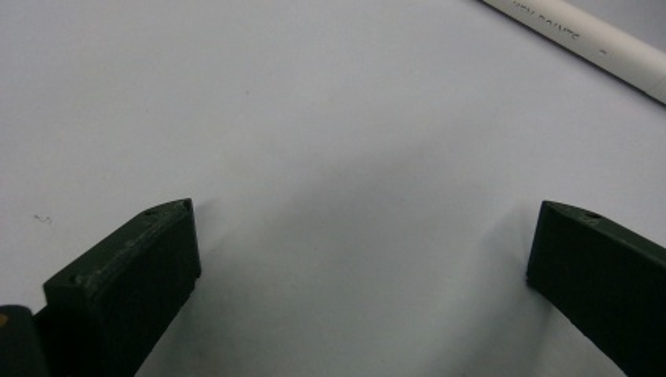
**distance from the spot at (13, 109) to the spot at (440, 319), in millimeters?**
The actual distance between the spot at (13, 109) and the spot at (440, 319) is close to 166mm.

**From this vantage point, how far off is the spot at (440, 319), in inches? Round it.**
From the lens, the spot at (440, 319) is about 4in away.

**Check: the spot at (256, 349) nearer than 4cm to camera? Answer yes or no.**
No

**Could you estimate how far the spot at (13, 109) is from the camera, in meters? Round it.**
The depth of the spot at (13, 109) is 0.13m.

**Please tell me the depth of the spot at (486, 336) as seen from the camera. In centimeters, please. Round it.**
Relative to the camera, the spot at (486, 336) sits at a depth of 9cm.

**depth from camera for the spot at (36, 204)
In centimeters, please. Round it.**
The spot at (36, 204) sits 11cm from the camera.

